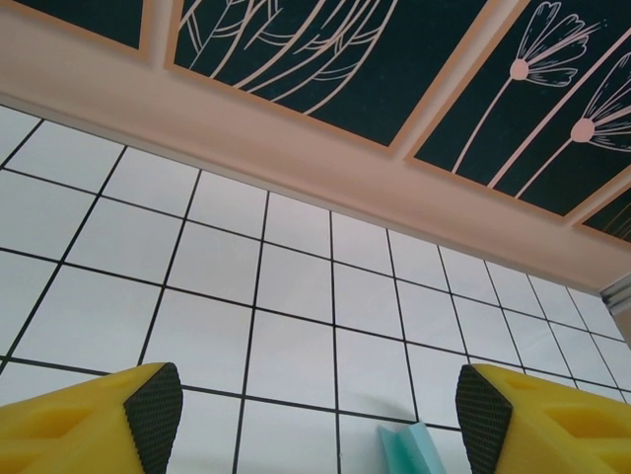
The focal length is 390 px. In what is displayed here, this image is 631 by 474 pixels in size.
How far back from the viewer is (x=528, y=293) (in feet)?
2.23

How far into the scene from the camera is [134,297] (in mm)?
391

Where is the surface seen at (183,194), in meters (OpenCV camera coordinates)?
(-0.168, -0.058, 0.504)

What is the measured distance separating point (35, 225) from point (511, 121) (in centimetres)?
59.4

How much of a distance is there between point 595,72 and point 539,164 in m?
0.14

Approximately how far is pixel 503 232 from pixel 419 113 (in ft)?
0.99

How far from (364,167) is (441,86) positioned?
15.4 cm

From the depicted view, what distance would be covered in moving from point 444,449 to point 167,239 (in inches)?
15.29

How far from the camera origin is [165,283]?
1.358 ft

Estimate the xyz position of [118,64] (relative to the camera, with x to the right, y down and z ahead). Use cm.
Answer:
(-24.0, -21.5, 47.6)

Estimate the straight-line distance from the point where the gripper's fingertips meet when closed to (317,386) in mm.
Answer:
339

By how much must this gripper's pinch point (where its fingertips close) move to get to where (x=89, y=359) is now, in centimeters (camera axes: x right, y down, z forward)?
(-19.8, 7.1, 24.5)

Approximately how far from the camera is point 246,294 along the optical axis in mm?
447

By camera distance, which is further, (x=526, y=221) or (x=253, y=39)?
(x=526, y=221)

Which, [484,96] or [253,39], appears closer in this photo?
[253,39]

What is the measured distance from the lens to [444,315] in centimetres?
55.8

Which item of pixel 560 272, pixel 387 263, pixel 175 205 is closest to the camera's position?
pixel 175 205

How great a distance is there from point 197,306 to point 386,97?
1.150ft

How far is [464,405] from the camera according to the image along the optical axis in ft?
0.29

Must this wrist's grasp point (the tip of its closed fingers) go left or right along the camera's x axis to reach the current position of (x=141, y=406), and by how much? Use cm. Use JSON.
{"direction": "left", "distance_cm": 3.5}

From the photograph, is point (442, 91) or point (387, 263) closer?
point (442, 91)

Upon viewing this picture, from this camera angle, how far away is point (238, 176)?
56.6 cm

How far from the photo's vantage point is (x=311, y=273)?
19.94 inches

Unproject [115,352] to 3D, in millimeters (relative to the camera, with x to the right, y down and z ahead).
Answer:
(-180, 102, 352)

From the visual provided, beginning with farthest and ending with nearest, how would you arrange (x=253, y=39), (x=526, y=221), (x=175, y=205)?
(x=526, y=221)
(x=175, y=205)
(x=253, y=39)

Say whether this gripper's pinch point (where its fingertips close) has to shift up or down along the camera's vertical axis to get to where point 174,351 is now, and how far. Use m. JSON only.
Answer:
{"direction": "down", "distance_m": 0.073}

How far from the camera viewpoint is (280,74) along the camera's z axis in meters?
0.49
